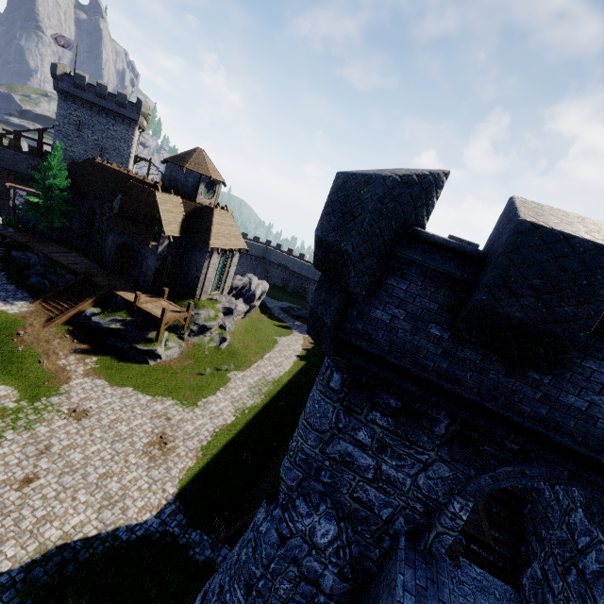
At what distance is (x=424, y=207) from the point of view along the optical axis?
4.81 meters

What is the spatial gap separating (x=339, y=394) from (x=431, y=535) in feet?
10.2

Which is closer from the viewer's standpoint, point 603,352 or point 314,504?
point 603,352

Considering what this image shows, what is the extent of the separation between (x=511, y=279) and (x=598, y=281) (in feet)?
2.96

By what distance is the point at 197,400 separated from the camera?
23.2 metres

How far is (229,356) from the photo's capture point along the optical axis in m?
30.6

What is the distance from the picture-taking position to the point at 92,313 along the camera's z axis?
24.3m

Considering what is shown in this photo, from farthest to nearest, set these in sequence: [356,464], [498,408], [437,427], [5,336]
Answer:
1. [5,336]
2. [356,464]
3. [437,427]
4. [498,408]

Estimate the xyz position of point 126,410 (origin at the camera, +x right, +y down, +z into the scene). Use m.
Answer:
(-11.58, 7.15, 19.97)

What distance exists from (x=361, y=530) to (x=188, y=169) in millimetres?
31042

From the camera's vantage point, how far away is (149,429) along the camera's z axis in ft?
62.8

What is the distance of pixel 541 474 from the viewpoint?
504cm

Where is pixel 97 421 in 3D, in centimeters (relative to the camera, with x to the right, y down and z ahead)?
(-1245, 728, 1841)

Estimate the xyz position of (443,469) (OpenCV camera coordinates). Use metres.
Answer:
(2.65, 3.14, 5.66)

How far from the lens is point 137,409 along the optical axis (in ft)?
66.7

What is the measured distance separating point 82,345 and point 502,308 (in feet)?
89.9

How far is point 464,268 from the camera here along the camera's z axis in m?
4.61

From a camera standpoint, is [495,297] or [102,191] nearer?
[495,297]

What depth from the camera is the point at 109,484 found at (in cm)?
1529

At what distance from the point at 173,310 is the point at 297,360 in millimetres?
15267

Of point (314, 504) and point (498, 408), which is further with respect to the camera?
point (314, 504)

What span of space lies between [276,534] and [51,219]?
1559 inches

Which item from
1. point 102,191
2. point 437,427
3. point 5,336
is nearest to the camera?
point 437,427
